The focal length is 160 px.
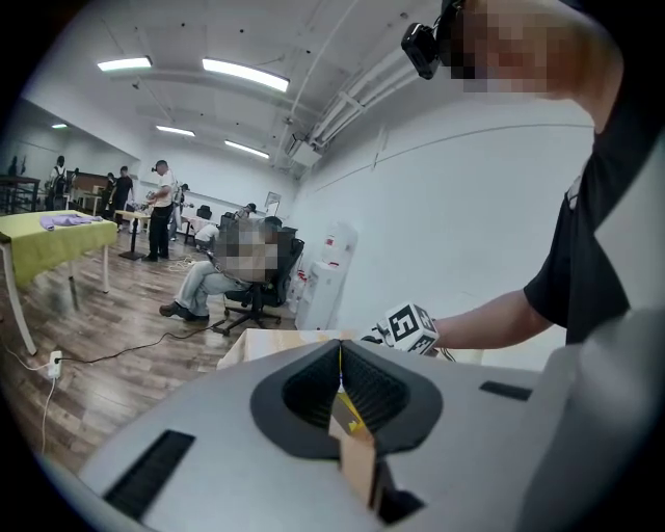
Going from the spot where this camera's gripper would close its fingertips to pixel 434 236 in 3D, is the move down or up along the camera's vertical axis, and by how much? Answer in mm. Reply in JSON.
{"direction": "up", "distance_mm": 247}

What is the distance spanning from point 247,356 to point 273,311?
71.97 inches

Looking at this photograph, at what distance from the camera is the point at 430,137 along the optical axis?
102.3 cm

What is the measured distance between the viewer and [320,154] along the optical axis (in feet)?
9.664

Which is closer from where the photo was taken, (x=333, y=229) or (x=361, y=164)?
(x=333, y=229)

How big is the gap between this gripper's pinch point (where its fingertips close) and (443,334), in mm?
266

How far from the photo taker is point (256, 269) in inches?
51.07

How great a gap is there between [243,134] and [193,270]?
450.5 centimetres

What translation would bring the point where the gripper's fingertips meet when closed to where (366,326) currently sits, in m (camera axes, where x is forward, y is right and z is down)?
(1.195, 0.277, 0.489)

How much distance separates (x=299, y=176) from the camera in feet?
16.578

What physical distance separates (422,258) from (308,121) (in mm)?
3425

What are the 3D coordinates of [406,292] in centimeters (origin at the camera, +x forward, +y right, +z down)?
(105.6, 52.3, 19.8)

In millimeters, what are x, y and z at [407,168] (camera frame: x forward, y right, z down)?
(1221, 675, -877)

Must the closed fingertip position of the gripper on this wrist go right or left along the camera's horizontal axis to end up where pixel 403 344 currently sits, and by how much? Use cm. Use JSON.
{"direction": "right", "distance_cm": 10.5}

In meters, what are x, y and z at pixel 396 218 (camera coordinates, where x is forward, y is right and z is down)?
(1.265, 0.537, -0.397)

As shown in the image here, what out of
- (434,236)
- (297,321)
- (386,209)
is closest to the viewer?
(434,236)

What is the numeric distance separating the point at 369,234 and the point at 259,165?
5.003 meters

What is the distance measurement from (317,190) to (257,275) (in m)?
2.551

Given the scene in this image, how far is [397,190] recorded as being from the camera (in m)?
1.296

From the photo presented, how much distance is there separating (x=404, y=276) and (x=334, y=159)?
9.272ft

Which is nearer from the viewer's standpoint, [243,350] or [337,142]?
[243,350]

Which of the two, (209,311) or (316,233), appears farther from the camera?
(316,233)

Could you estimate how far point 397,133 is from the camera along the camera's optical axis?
1.389 metres

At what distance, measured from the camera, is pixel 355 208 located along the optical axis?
1817mm

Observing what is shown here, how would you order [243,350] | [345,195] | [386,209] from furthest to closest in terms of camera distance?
1. [345,195]
2. [386,209]
3. [243,350]

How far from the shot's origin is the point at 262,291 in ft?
4.683

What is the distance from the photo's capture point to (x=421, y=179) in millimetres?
1091
